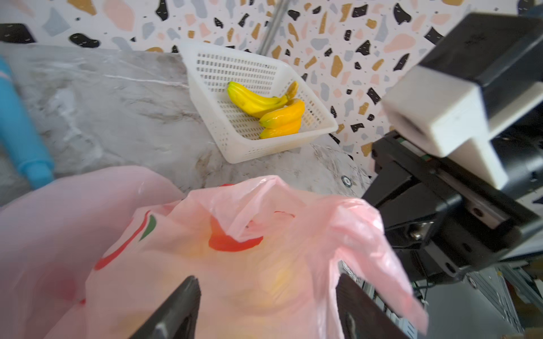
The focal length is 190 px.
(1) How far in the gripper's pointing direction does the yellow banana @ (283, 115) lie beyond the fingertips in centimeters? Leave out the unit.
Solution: 36.6
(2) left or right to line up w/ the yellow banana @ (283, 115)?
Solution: right
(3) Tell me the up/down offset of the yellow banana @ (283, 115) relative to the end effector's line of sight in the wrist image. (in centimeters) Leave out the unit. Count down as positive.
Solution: -1.0
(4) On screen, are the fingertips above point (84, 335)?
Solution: yes
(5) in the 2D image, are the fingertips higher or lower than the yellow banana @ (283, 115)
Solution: lower
